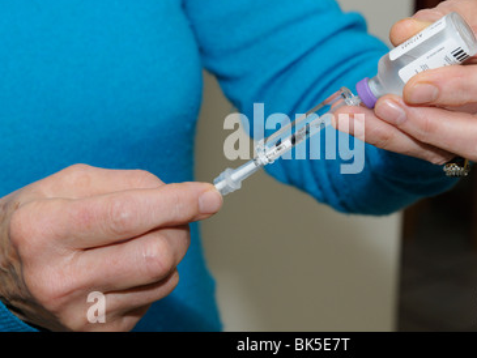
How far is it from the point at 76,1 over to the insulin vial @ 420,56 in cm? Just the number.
17.1
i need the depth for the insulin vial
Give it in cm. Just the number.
43.6
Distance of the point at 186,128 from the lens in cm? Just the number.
53.7
